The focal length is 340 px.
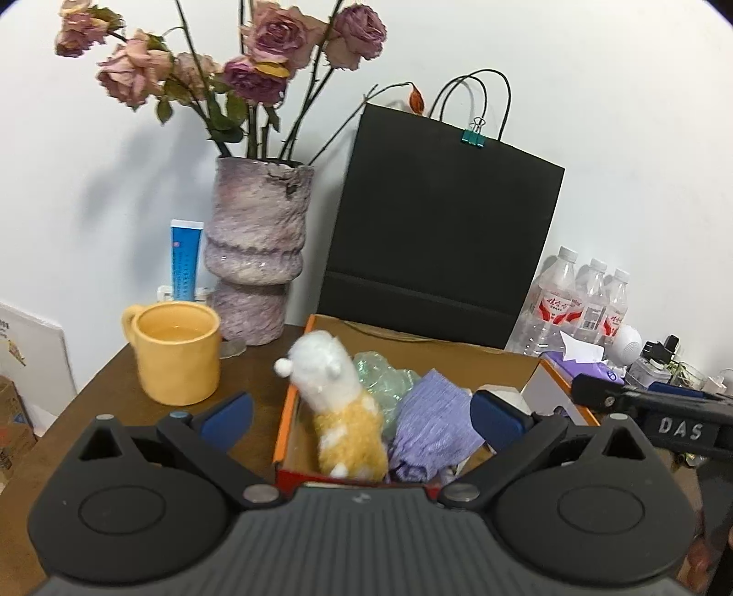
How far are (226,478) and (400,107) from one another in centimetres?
49.3

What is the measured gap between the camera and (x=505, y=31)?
0.367m

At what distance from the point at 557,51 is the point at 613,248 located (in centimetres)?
36.8

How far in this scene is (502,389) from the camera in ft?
1.300

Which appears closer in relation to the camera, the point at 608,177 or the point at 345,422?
the point at 345,422

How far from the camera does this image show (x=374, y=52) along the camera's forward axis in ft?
0.872

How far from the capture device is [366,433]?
260 mm

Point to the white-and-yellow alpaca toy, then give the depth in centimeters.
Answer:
(339,413), 27.1 centimeters

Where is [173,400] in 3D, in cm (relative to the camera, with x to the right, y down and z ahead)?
(-19.3, 9.2, 30.3)

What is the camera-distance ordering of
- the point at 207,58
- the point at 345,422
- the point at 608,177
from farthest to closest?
the point at 608,177
the point at 207,58
the point at 345,422

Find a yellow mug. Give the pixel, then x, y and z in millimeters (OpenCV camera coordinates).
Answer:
(177,353), at (-173, 41, 284)

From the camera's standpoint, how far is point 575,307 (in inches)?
19.98

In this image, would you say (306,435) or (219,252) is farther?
(219,252)

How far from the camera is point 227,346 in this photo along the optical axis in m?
0.413

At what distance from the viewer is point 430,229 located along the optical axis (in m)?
0.380

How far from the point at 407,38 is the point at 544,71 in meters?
0.225

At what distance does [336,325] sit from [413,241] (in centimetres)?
13.4

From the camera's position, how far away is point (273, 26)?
20.6cm

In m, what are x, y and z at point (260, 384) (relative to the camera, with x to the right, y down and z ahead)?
(-0.119, 0.087, 0.380)
